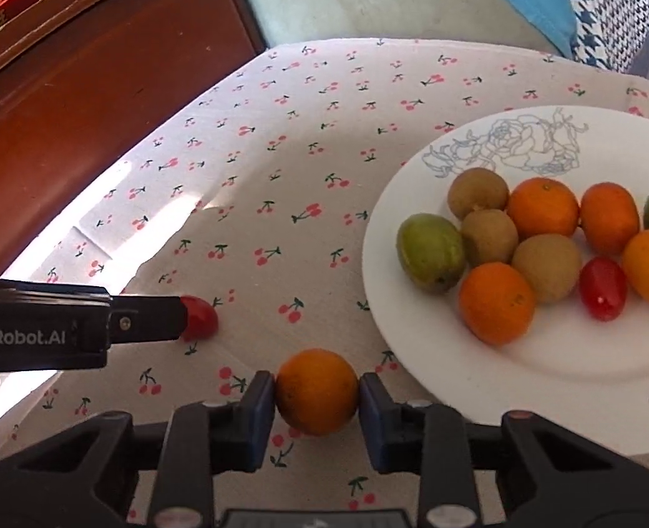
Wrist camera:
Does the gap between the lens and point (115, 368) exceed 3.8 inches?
yes
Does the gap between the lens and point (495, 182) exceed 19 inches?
no
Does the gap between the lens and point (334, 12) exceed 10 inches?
yes
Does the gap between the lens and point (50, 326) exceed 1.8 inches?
yes
